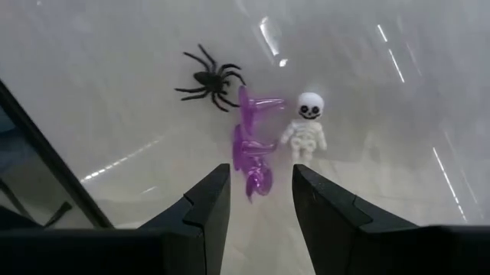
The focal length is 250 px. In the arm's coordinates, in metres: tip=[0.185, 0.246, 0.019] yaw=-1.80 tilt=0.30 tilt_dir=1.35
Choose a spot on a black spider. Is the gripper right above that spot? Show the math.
Black spider: at (210, 79)
Going straight down, the gripper lands at: (276, 160)
Error right in the picture ≈ -0.034 m
Error up in the picture ≈ 0.039 m
Picture right, in the arm's axes = (cos(yaw), sin(yaw)) = (cos(-1.80), sin(-1.80)) = (-0.227, -0.974)
Picture up, in the arm's axes = (-sin(yaw), cos(yaw)) = (0.974, -0.227)
Move = error right * picture right + error up * picture up = -0.034 * (-0.227, -0.974) + 0.039 * (0.974, -0.227) = (0.046, 0.024) m
Goal = tip + move = (0.185, 0.246) + (0.046, 0.024) = (0.231, 0.270) m
Length of the move = sqrt(0.046^2 + 0.024^2) = 0.052 m
Lined up (within 0.02 m)? 0.052 >= 0.02, so no
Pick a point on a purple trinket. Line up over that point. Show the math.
Purple trinket: at (253, 145)
Going straight down, the gripper lands at: (276, 160)
Error right in the picture ≈ -0.012 m
Error up in the picture ≈ 0.007 m
Picture right, in the arm's axes = (cos(yaw), sin(yaw)) = (cos(-1.80), sin(-1.80)) = (-0.227, -0.974)
Picture up, in the arm's axes = (-sin(yaw), cos(yaw)) = (0.974, -0.227)
Move = error right * picture right + error up * picture up = -0.012 * (-0.227, -0.974) + 0.007 * (0.974, -0.227) = (0.010, 0.010) m
Goal = tip + move = (0.185, 0.246) + (0.010, 0.010) = (0.195, 0.256) m
Length of the move = sqrt(0.010^2 + 0.010^2) = 0.014 m
Already lined up (within 0.02 m)? 0.014 < 0.02, so yes
